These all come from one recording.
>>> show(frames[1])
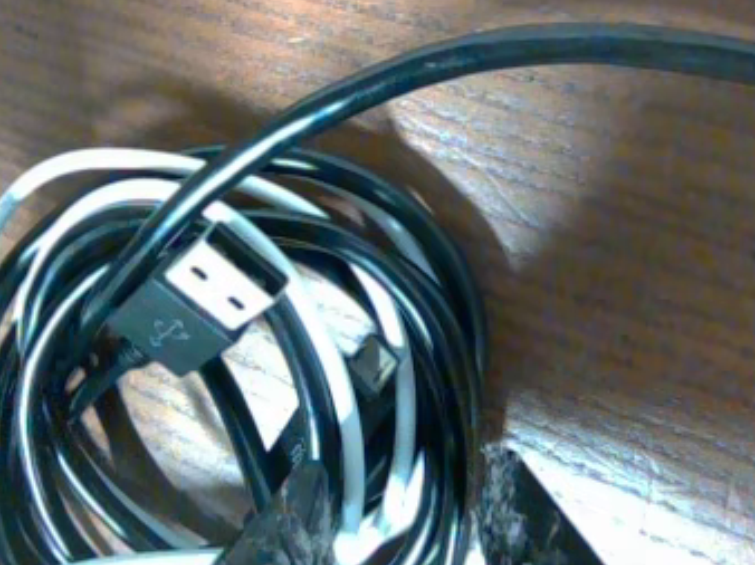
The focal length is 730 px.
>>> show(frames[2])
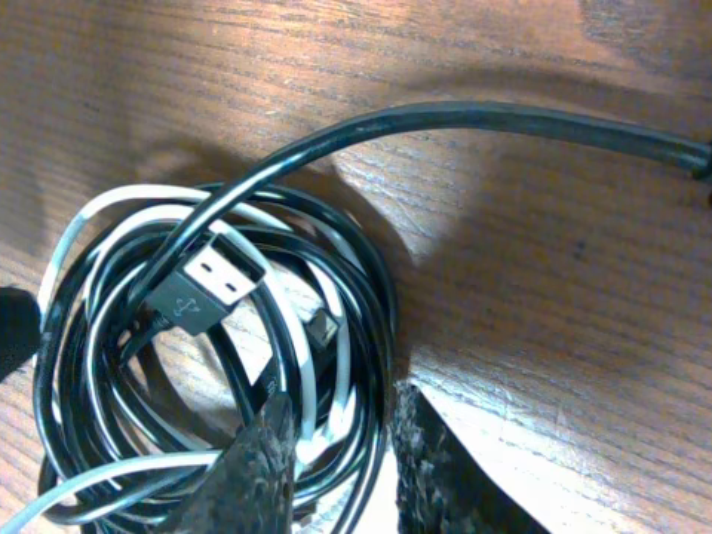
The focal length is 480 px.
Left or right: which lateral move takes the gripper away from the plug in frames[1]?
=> right
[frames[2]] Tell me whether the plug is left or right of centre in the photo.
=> left
